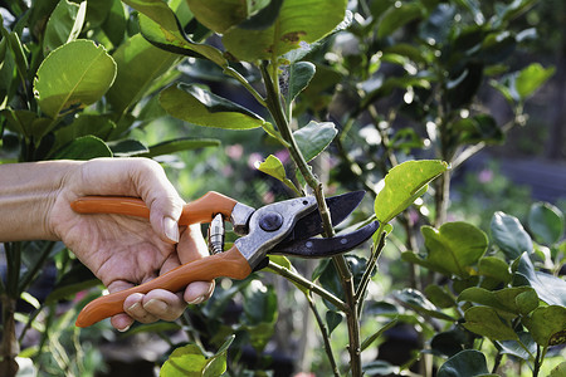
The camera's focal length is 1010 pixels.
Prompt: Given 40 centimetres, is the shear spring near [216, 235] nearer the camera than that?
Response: no

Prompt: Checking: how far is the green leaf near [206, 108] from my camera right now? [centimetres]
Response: 62.2 centimetres

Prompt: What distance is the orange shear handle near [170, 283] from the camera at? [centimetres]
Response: 66.4 centimetres

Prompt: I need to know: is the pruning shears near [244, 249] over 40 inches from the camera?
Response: no

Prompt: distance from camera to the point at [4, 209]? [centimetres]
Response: 74.3 centimetres

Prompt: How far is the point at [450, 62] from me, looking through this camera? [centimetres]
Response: 90.5 centimetres

